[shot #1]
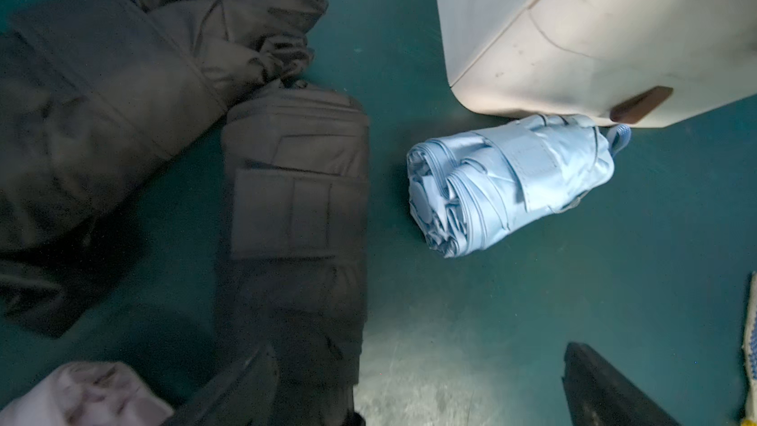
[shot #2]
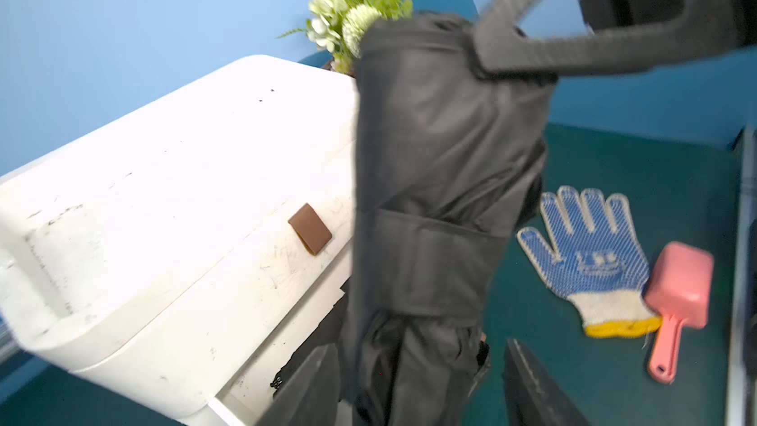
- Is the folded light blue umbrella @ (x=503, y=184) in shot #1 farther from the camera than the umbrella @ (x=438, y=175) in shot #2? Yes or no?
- yes
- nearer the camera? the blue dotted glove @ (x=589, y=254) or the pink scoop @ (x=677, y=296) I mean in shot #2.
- the pink scoop
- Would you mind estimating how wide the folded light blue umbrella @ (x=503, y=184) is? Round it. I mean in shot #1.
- 0.05 metres
